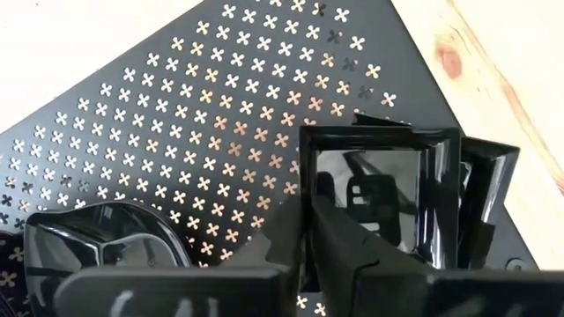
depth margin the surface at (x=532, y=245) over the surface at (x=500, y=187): 141mm.
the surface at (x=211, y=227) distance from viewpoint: 156mm.
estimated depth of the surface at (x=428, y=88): 138mm.
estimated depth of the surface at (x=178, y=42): 152mm.
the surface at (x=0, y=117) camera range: 323mm.
